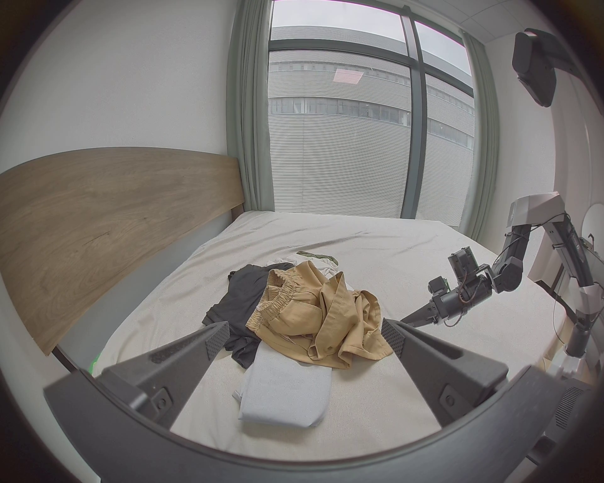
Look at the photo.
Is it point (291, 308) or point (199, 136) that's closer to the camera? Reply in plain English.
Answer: Should be point (291, 308).
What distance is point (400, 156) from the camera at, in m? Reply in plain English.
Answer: About 1.35 m.
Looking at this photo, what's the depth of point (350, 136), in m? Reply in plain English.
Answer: Looks like 1.31 m.
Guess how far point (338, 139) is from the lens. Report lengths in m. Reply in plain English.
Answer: It's 1.32 m away.
